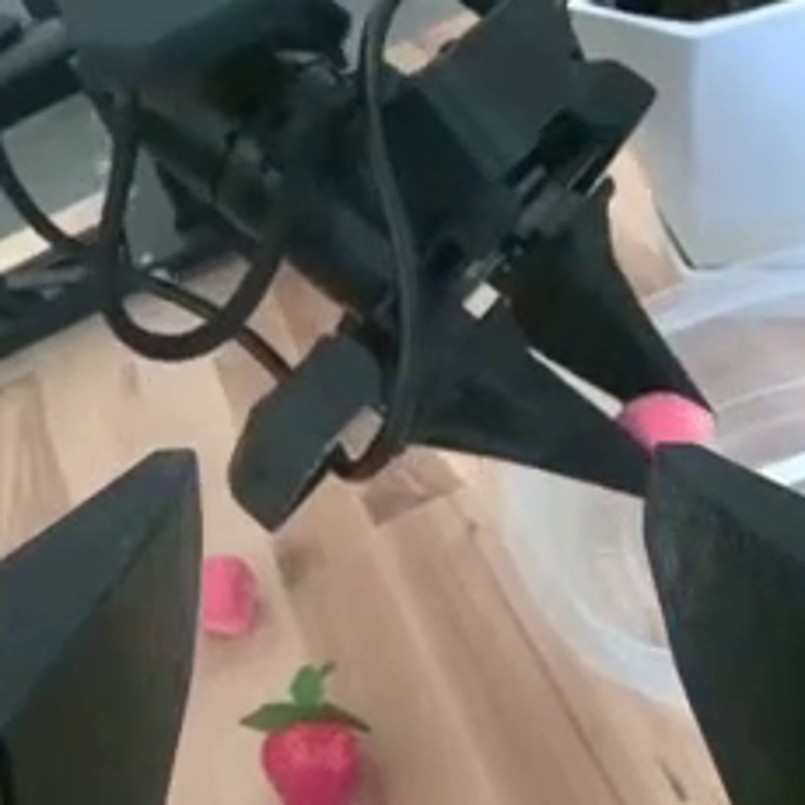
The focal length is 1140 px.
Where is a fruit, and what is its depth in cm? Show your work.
Pixel: (309, 754)
Edges: (267, 780), (361, 725)
Size in the image = √((361 − 267)² + (780 − 725)²) = 109 px
Physical size ≈ 3.5 cm
Depth = focal length × physical size ÷ size in the image = 1140 × 3.5 ÷ 109 = 36.6 cm
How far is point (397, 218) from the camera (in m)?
0.308
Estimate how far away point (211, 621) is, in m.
0.448
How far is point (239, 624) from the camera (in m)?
0.447
